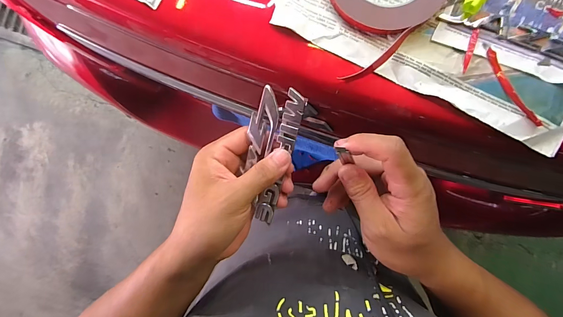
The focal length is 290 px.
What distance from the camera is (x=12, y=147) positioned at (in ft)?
5.004

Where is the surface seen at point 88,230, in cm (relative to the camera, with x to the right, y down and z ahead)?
(-98.0, 36.5, 149.3)

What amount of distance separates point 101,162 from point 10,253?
695 mm

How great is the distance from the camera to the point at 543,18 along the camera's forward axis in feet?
0.950

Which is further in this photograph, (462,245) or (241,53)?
(462,245)

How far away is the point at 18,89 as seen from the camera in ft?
5.075

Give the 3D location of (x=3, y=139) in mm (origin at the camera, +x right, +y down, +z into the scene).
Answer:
(-1440, -99, 1519)

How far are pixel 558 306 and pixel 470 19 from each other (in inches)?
69.07

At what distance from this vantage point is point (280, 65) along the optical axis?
0.307 meters

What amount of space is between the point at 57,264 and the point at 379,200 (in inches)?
71.95

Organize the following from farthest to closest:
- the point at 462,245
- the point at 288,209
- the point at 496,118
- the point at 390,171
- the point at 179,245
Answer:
the point at 462,245 → the point at 288,209 → the point at 496,118 → the point at 179,245 → the point at 390,171

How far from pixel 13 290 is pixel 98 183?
770mm

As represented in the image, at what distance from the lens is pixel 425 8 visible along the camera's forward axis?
284mm

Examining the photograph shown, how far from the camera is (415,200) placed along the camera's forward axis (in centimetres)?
23.1

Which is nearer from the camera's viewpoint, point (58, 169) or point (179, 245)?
point (179, 245)

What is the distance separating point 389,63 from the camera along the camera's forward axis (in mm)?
294

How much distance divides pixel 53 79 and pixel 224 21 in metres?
1.717

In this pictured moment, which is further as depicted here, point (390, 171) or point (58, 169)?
point (58, 169)

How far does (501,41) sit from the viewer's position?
28.8 centimetres

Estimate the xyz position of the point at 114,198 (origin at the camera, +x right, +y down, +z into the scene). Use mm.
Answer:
(-855, 206, 1498)

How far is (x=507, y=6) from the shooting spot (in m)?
0.290

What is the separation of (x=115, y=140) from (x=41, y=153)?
1.428ft

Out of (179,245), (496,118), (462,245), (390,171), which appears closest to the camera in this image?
(390,171)
